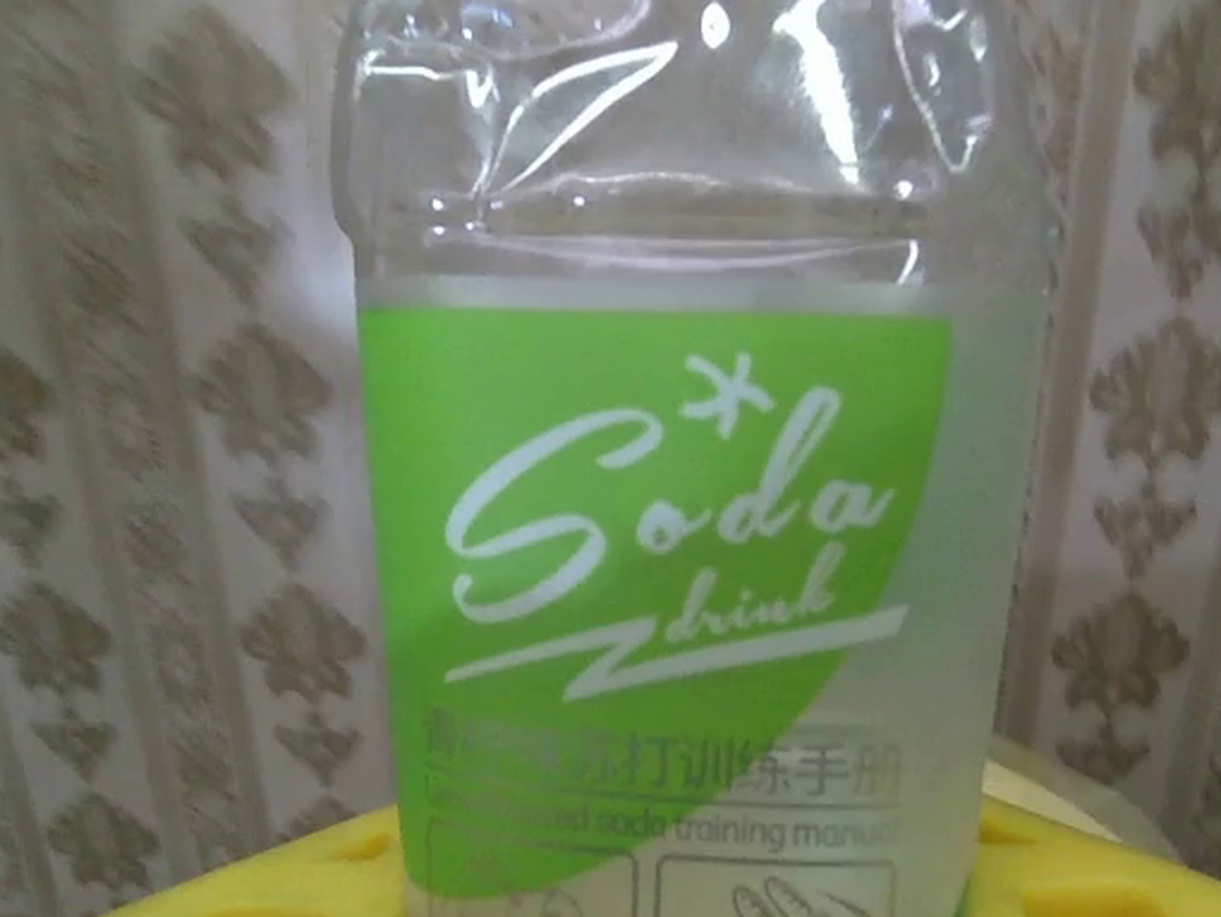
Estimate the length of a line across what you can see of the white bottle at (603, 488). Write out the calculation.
Physical size: about 4.3 cm
Edge pixels: (374, 488), (1023, 488)
Size in the image = 1023 - 374 = 649 px
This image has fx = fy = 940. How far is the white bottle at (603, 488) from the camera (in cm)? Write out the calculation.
Distance from the camera = focal length * physical size / size in the image = 940 * 4.3 / 649 = 6.2 cm
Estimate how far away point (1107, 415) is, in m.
0.428
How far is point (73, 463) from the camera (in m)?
0.465
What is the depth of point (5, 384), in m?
0.452
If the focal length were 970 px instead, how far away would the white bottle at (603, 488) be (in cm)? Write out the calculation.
Distance from the camera = focal length * physical size / size in the image = 970 * 4.3 / 649 = 6.4 cm
